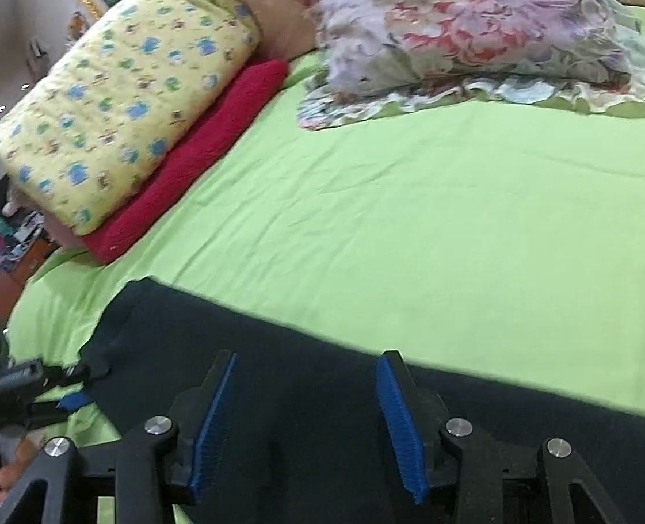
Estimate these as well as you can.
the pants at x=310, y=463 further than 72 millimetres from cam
Yes

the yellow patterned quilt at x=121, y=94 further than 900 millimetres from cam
No

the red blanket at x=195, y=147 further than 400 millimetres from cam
Yes

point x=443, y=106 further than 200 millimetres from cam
Yes

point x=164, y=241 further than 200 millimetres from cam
Yes

